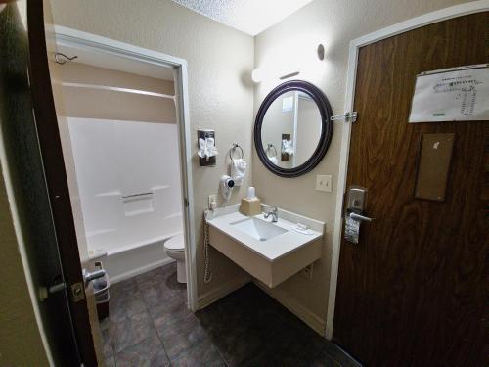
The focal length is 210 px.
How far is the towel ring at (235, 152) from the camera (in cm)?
182.5
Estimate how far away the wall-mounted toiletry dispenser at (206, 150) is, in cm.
162.8
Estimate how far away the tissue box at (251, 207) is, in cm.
186.5
